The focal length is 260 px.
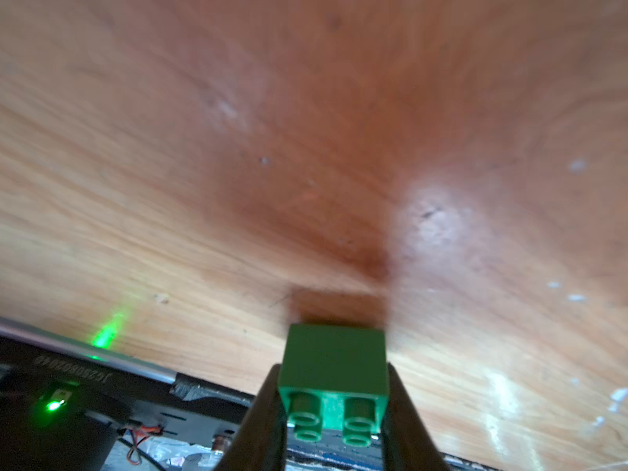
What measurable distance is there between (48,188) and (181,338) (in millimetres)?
68

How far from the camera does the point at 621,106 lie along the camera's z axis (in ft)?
0.136

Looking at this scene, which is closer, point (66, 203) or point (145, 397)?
point (66, 203)

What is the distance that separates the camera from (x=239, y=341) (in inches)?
4.33

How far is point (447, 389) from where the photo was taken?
4.56 inches

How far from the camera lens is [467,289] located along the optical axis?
7.5cm

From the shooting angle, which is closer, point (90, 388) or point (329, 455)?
point (90, 388)

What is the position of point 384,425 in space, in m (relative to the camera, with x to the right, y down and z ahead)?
(0.022, 0.054, 0.081)

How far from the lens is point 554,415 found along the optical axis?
12.0cm

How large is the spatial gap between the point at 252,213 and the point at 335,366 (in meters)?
0.050

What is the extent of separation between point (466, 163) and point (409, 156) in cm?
1.2

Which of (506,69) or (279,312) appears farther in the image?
(279,312)

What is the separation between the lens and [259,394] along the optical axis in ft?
0.263

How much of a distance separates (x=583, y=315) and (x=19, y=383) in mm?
243

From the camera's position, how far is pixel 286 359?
0.278ft

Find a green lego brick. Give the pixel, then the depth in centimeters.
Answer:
(334, 367), 8.1 centimeters

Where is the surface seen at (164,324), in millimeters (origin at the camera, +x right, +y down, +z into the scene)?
(-58, 33, 109)

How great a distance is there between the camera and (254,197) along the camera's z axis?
0.064m
